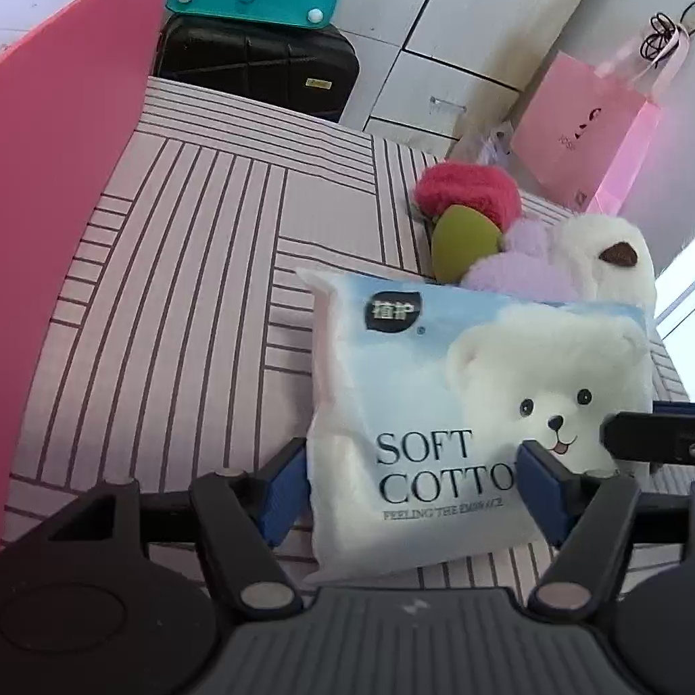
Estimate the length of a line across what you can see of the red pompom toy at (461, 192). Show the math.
Actual size: about 5.8 cm
Edge pixels: (417, 184), (520, 203)
Size in the image = sqrt((520 - 417)^2 + (203 - 184)^2) = 105 px
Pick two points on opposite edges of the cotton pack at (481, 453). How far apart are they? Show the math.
Actual size: about 8.8 cm
Edge pixels: (473, 291), (486, 552)
Size in the image = sqrt((486 - 473)^2 + (552 - 291)^2) = 261 px
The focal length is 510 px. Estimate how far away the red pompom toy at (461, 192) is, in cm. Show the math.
Distance from the camera = focal length * actual size / size in the image = 510 * 5.8 / 105 = 28.2 cm
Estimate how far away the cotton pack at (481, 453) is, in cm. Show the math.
Distance from the camera = focal length * actual size / size in the image = 510 * 8.8 / 261 = 17.2 cm
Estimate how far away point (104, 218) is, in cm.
18.6
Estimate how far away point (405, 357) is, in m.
0.157
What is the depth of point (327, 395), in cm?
14.8
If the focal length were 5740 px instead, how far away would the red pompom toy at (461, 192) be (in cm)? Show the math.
Distance from the camera = focal length * actual size / size in the image = 5740 * 5.8 / 105 = 317.1 cm
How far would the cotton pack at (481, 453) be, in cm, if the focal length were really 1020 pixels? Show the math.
Distance from the camera = focal length * actual size / size in the image = 1020 * 8.8 / 261 = 34.4 cm
